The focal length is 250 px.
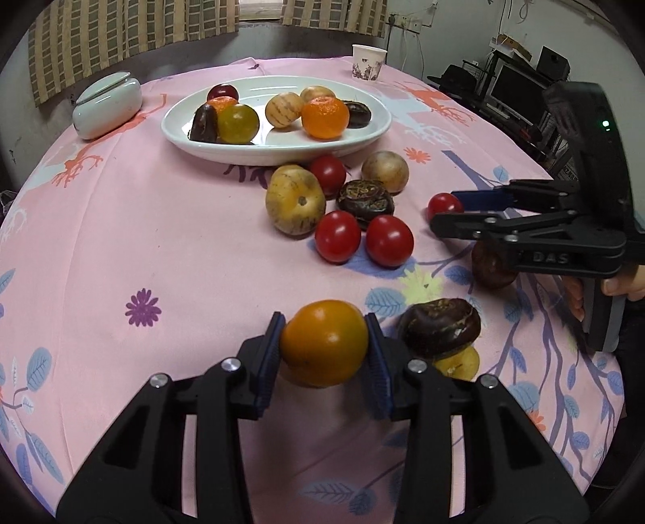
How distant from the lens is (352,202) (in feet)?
0.532

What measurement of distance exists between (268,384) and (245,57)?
113.9cm

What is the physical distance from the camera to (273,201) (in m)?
0.144

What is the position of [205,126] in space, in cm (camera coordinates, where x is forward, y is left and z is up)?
(17.4, 10.0, 11.1)

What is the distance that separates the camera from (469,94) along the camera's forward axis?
36.97 inches

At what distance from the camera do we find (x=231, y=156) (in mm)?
162

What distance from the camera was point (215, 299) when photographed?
128mm

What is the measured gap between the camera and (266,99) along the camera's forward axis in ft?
0.951

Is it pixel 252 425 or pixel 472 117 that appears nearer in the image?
pixel 252 425

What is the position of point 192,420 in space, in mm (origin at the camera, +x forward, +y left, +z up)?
(90, 64, -81)

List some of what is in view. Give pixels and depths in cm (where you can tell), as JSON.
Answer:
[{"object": "white oval plate", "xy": [278, 152], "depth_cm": 16.1}, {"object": "orange tomato", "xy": [324, 341], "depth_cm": 9.1}, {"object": "dark brown fruit", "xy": [441, 326], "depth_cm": 9.8}, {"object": "paper cup", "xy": [369, 63], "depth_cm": 37.7}, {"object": "white lidded container", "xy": [107, 105]}]

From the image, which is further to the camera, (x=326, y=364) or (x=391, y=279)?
(x=391, y=279)

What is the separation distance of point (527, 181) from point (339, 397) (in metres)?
0.222

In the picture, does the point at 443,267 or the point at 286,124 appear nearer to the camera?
the point at 443,267

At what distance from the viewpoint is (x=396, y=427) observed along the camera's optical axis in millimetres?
95

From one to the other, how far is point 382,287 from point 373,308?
0.016 metres

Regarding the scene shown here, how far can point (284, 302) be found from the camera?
0.133m

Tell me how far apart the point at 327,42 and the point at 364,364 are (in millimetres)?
1229
